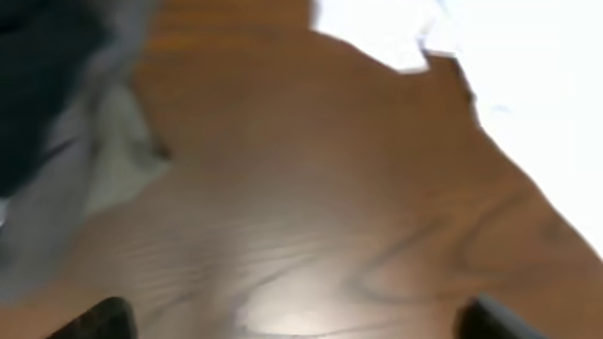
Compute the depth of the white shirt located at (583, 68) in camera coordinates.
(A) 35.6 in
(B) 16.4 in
B
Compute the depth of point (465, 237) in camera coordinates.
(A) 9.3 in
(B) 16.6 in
B
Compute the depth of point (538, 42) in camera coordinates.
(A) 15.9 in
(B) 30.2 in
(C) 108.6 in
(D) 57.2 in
A
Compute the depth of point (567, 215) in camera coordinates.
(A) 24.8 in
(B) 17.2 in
B
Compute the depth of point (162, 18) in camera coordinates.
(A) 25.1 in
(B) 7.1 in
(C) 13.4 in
C
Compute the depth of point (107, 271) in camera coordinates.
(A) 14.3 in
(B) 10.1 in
A
